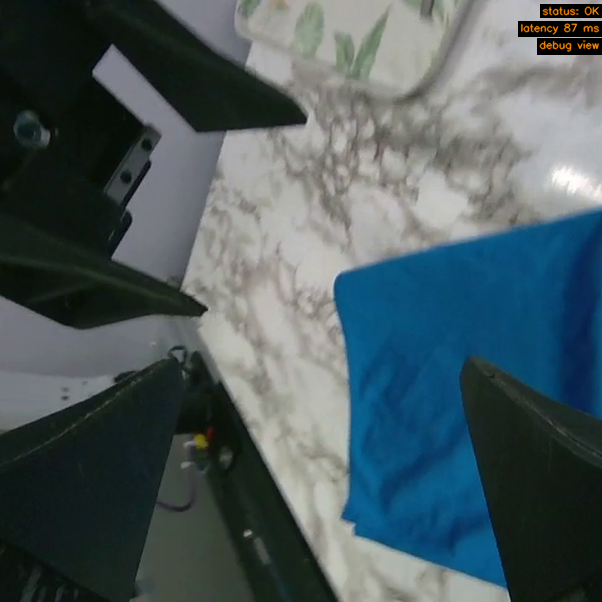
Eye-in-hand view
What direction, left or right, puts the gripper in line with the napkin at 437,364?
Confirmed: right.
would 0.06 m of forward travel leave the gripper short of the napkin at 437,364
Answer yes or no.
Yes.
